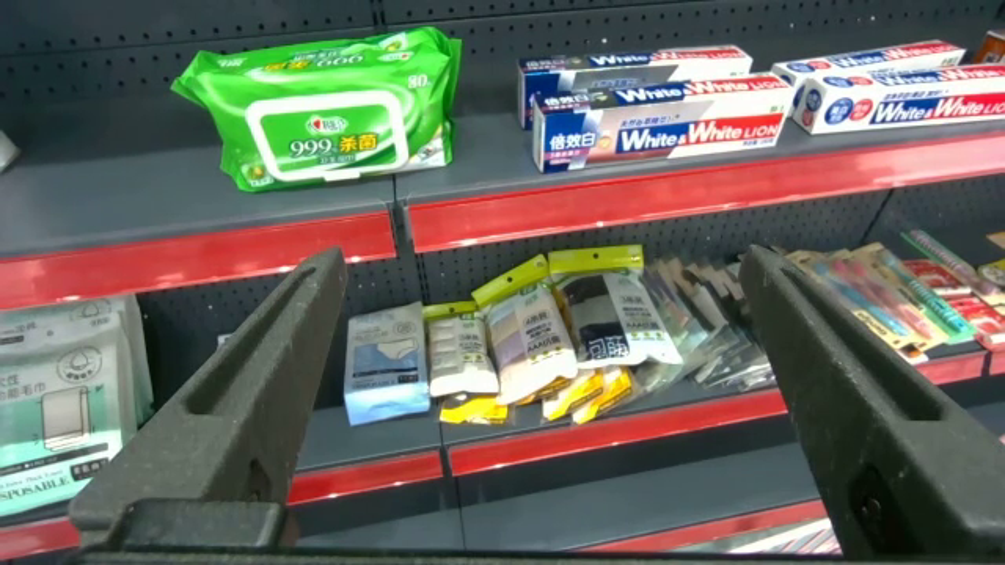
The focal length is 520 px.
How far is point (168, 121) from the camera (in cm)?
53.9
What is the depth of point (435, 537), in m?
0.935
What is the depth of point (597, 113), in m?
0.408
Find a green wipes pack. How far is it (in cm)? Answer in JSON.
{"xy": [330, 109], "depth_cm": 38.4}
